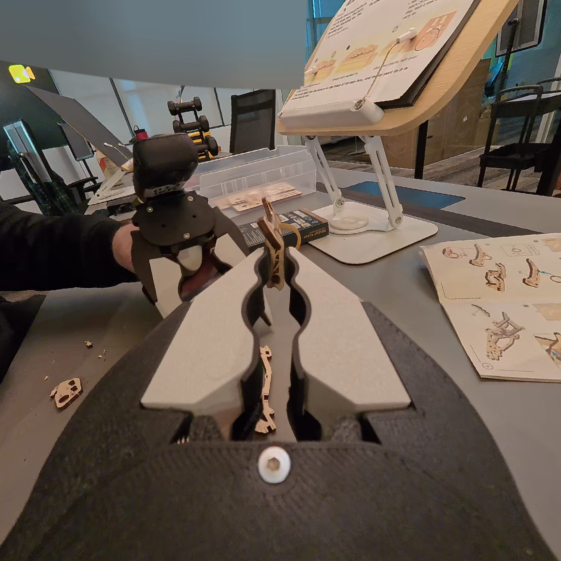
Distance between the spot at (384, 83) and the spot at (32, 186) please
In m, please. 2.490 m
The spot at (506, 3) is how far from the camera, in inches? 8.3 in
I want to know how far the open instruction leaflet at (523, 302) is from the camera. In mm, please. 247 mm
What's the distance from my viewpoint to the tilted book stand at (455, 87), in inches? 8.8 in
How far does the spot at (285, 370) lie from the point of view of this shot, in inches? 9.1 in
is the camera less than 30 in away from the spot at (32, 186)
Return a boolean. false
